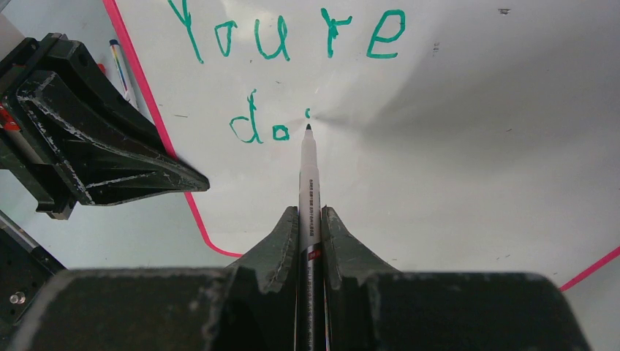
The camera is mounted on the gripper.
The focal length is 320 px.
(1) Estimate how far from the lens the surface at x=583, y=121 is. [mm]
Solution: Roughly 168 mm.
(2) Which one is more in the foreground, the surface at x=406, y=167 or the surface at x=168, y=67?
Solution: Should be the surface at x=168, y=67.
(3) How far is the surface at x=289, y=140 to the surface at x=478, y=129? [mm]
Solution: Somewhere around 114 mm.
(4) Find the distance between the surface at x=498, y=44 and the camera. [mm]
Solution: 146 mm, roughly.
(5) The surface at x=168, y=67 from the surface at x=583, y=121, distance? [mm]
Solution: It comes to 231 mm.
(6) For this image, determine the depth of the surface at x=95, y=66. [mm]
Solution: Its depth is about 201 mm.
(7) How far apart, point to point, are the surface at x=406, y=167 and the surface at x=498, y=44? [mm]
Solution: Roughly 89 mm.
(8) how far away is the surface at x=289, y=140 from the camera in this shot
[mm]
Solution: Its depth is about 207 mm.
